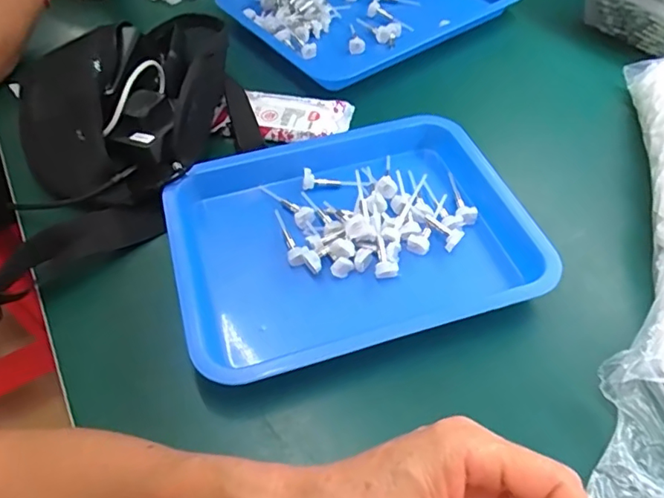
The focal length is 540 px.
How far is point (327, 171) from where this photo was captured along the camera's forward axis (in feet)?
1.705

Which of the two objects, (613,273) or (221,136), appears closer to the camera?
(613,273)

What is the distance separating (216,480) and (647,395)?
294mm

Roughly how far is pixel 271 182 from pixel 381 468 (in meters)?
0.338

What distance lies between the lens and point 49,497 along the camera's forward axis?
0.277 meters

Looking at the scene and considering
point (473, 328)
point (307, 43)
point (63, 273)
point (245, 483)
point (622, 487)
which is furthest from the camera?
point (307, 43)

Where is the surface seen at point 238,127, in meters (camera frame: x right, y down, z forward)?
(-0.098, -0.127, 0.563)

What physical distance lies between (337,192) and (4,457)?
327mm

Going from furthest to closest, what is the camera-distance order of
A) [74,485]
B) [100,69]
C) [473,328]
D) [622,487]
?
[100,69] → [473,328] → [622,487] → [74,485]

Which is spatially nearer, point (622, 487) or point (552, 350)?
point (622, 487)

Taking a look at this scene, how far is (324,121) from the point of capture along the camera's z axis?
1.841 ft

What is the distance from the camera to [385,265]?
43.0 centimetres

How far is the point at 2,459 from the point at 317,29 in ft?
1.872

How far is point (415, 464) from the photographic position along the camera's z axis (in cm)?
21.4

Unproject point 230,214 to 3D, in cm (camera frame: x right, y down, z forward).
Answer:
(-9.2, -3.1, 48.6)

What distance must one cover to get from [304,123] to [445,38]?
9.34 inches

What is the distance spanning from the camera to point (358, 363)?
381mm

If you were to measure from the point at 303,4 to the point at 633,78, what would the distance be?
39.9 cm

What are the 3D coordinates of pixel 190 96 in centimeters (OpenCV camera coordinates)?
(-13.2, -14.2, 50.4)

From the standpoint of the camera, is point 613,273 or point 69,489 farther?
point 613,273

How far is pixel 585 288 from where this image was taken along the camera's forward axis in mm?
435

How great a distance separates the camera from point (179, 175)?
481 millimetres

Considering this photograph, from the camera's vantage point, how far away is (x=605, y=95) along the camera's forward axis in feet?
1.990
